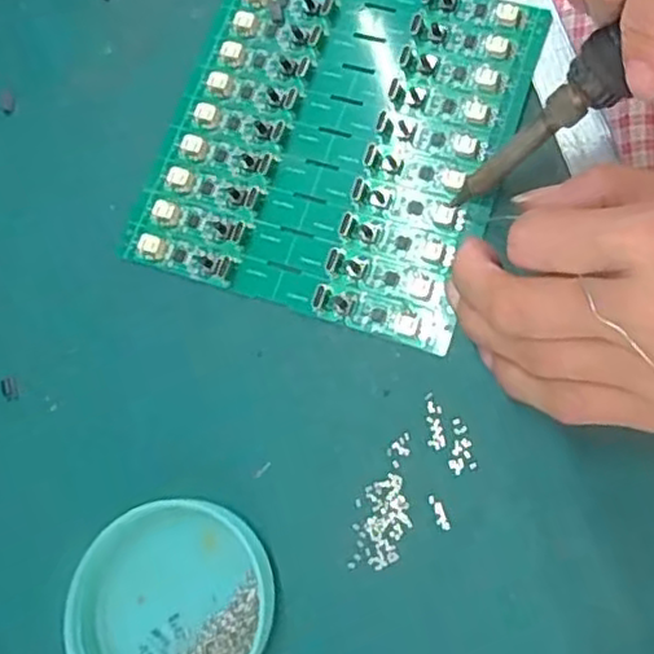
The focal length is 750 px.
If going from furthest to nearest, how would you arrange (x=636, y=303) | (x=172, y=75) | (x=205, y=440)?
(x=172, y=75)
(x=205, y=440)
(x=636, y=303)

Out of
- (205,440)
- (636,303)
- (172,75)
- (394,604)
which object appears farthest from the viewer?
(172,75)

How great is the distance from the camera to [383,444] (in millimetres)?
268

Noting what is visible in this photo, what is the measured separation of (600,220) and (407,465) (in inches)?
4.26

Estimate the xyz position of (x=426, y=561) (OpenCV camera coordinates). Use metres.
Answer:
(0.034, 0.076, 0.257)

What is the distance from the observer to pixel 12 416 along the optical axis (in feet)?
1.011

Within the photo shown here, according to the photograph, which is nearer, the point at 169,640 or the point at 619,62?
the point at 619,62

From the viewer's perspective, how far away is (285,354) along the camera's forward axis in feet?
0.928

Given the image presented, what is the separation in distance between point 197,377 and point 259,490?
46 millimetres

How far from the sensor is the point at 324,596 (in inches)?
10.43

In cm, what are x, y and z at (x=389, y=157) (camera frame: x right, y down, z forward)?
(2.4, -6.4, 28.0)

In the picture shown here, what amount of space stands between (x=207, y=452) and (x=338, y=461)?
0.154 feet

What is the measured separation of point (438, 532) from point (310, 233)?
0.379 ft

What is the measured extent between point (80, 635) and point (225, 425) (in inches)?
2.98

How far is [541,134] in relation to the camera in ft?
0.782

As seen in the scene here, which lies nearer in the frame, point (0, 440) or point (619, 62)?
point (619, 62)

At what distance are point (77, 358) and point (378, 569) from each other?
0.448ft

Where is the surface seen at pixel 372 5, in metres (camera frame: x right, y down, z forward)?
(0.018, -0.131, 0.294)

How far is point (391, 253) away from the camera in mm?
277

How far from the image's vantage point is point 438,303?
269 millimetres

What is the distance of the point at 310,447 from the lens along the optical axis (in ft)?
0.902

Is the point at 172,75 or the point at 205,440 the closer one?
the point at 205,440

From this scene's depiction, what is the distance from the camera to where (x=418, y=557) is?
0.258 metres
